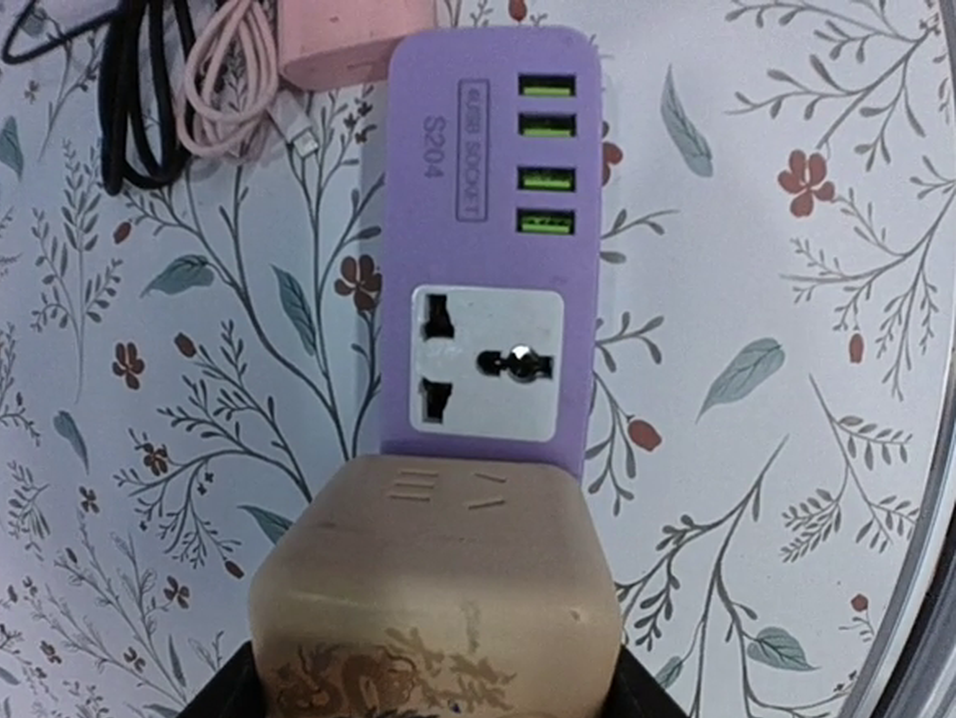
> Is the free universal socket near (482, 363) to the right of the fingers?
Yes.
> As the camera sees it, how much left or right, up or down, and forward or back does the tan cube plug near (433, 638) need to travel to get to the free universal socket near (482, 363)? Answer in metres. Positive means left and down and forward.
(-0.011, -0.039, +0.054)
